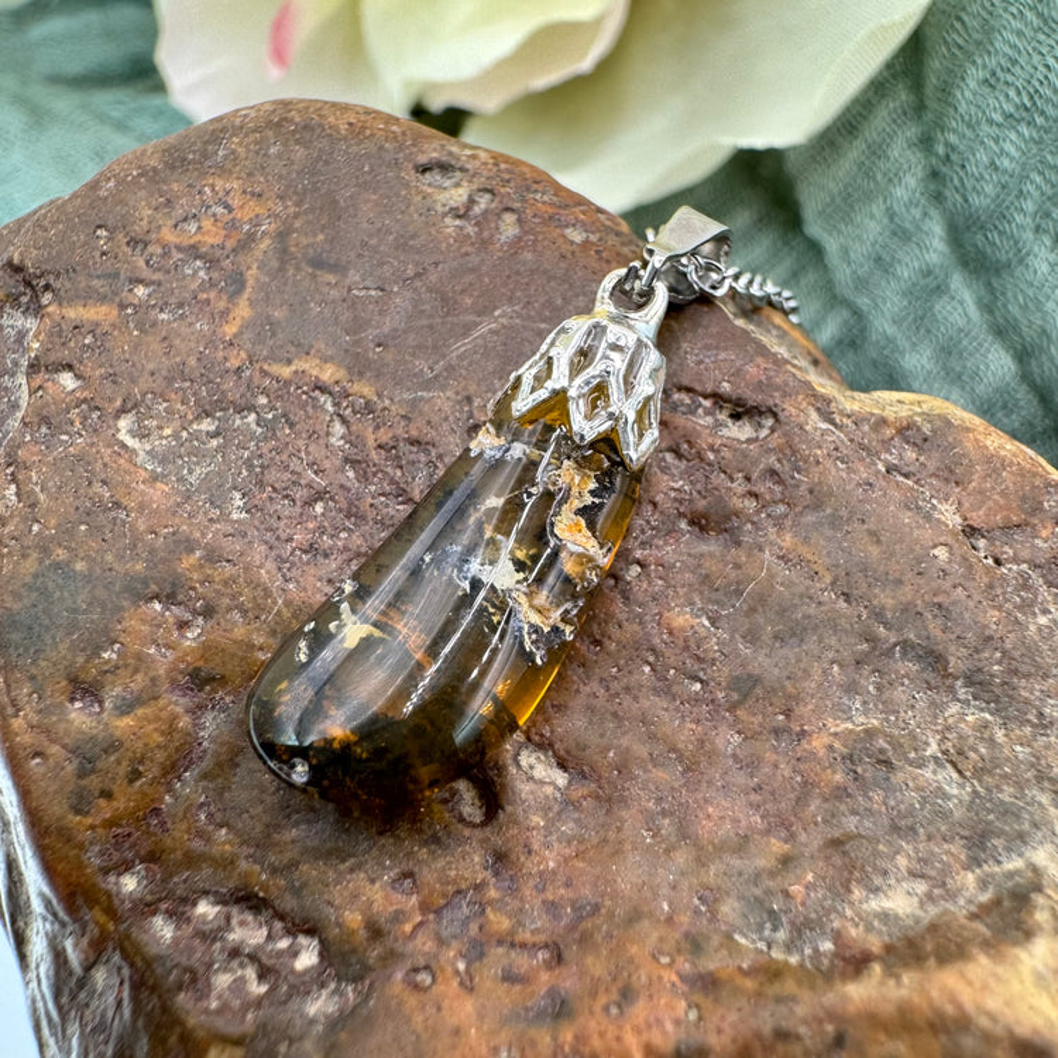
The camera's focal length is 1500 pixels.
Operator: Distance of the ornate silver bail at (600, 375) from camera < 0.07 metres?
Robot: No
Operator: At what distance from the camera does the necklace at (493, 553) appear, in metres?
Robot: Approximately 0.090 metres
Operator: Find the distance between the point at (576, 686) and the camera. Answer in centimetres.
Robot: Approximately 9.1 centimetres
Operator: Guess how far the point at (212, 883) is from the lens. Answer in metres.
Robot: Approximately 0.085 metres
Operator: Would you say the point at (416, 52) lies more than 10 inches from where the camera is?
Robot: No
